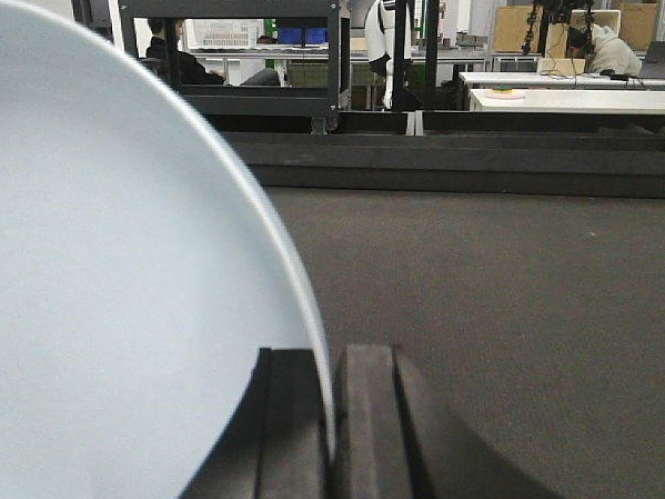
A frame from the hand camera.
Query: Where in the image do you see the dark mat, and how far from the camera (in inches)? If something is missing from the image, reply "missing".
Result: (504, 320), 23.3 in
